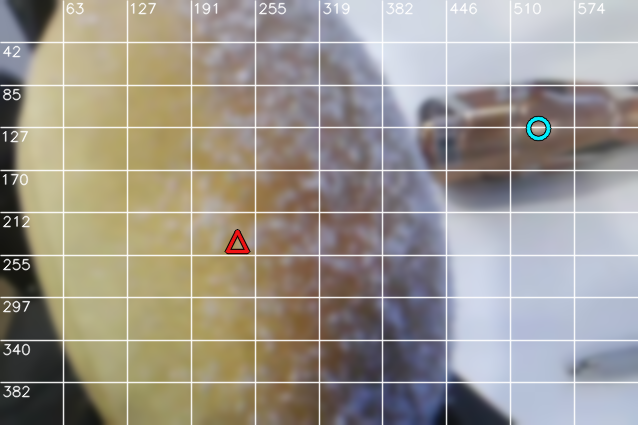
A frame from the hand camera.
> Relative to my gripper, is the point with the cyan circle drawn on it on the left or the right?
right
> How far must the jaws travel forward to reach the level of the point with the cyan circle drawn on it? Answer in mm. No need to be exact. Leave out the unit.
270
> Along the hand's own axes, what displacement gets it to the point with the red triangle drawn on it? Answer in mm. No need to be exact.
left by 3, up by 41, back by 28
